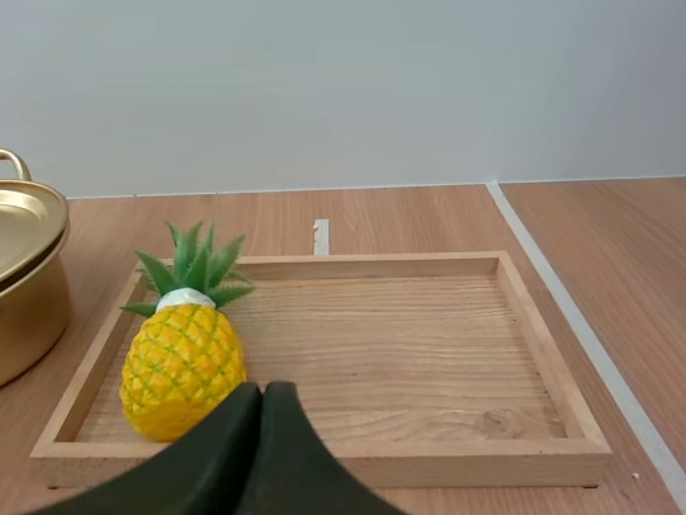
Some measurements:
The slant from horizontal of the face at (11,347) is 79 degrees.
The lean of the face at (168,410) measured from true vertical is 15 degrees.
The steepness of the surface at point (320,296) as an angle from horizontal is 1 degree.
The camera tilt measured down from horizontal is 34 degrees.
